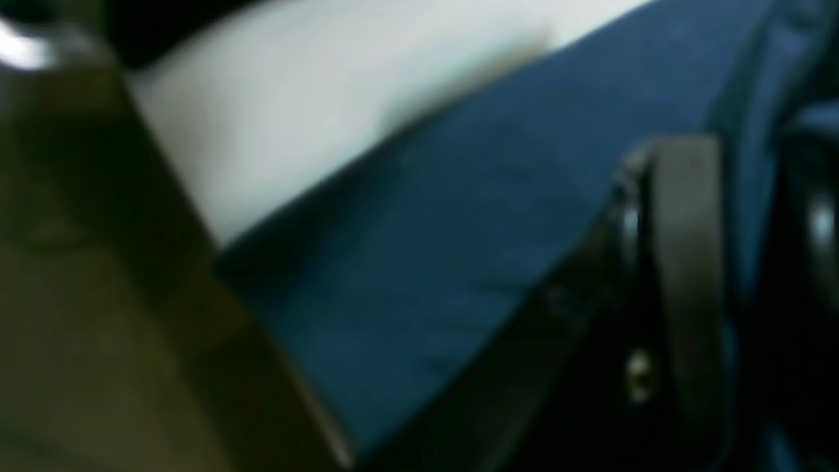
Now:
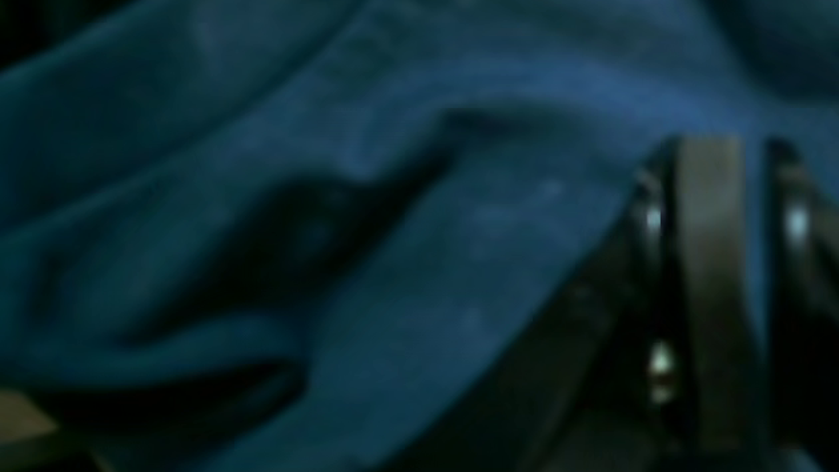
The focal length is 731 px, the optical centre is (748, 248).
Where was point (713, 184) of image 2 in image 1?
moved
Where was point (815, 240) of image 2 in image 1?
on the gripper
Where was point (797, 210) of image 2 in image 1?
on the gripper
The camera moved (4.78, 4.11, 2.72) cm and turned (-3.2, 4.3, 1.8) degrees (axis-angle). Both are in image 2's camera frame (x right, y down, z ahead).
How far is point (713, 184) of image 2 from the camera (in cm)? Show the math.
Match in image 1: it moved, so can't triangulate
Depth ~ 10.0 cm
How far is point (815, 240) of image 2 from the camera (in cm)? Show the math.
Match in image 1: it moves with the camera, so can't triangulate
Depth ~ 9.3 cm
